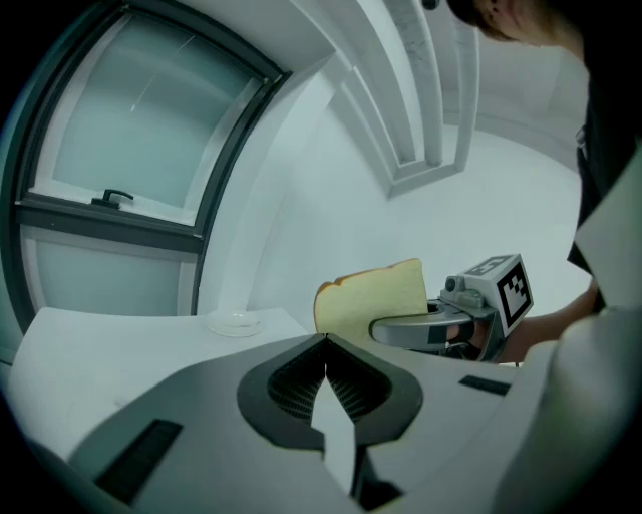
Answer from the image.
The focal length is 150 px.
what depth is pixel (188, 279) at 22.1 inches
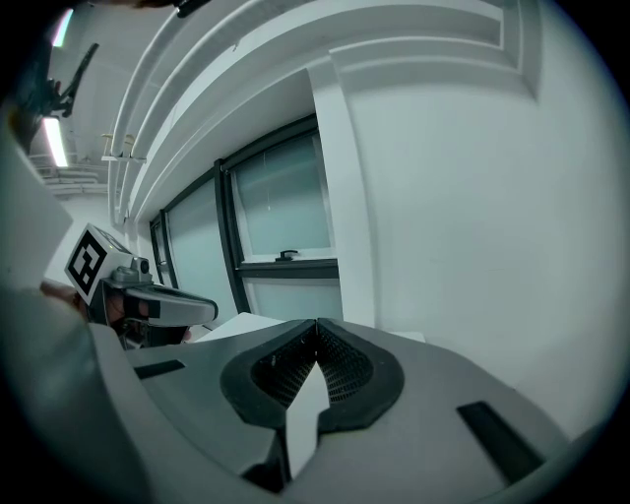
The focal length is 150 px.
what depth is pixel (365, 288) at 17.6 inches
